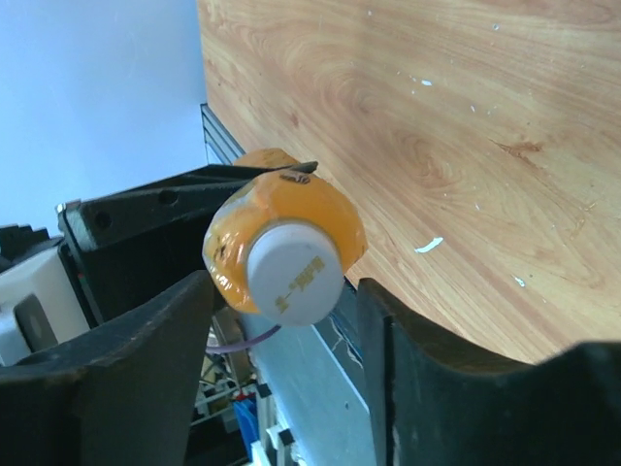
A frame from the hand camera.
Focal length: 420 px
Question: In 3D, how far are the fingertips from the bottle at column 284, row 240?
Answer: 1.1 in away.

